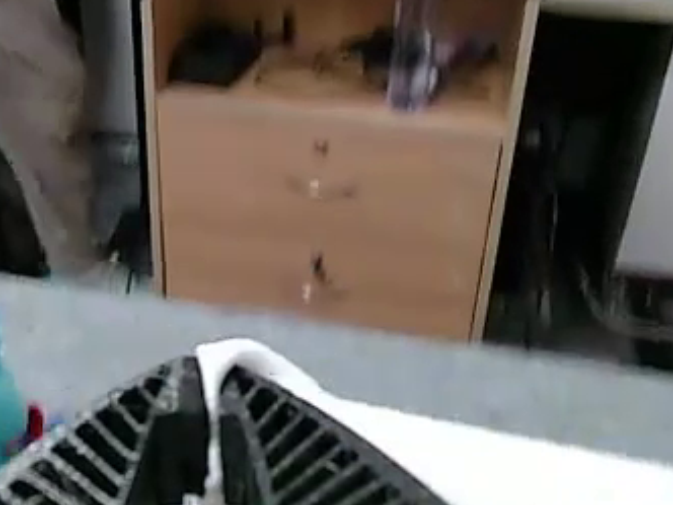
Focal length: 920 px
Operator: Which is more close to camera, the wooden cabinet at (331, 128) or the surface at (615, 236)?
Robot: wooden cabinet at (331, 128)
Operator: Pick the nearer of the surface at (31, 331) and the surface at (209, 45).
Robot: surface at (31, 331)
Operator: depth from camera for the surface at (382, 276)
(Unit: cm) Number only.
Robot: 135
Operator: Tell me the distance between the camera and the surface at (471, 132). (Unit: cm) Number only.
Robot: 122
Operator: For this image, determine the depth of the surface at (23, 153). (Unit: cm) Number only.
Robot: 141
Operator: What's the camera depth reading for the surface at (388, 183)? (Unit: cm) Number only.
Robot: 127
